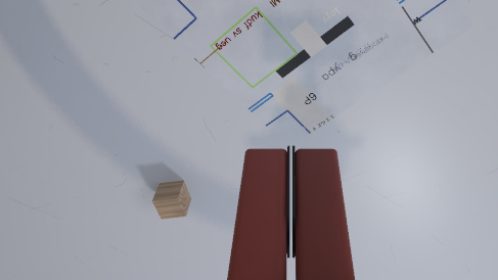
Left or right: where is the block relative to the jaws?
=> Left
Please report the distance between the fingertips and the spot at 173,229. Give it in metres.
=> Roughly 0.413m
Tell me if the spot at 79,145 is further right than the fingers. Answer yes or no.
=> No
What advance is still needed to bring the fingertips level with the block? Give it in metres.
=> Roughly 0.199m
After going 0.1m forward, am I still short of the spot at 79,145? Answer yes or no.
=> Yes
